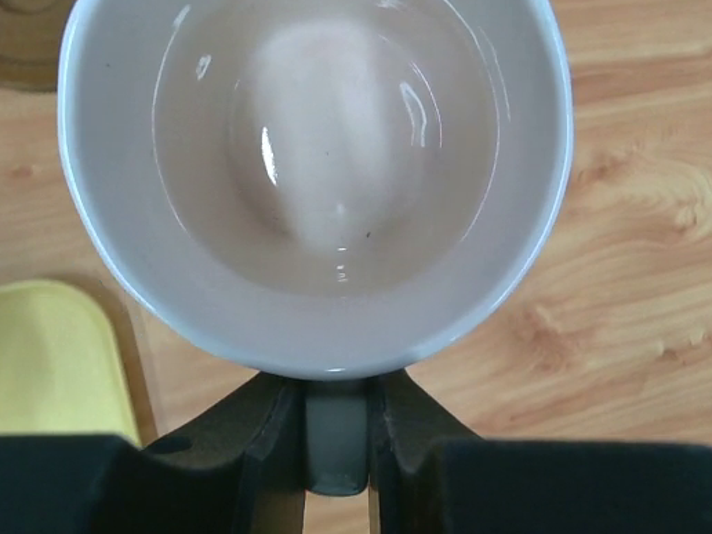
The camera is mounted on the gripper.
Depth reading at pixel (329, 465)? Around 0.107 metres.
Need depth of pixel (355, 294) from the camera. I'd say 0.123 metres.
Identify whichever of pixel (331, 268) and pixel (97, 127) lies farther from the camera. It's pixel (331, 268).
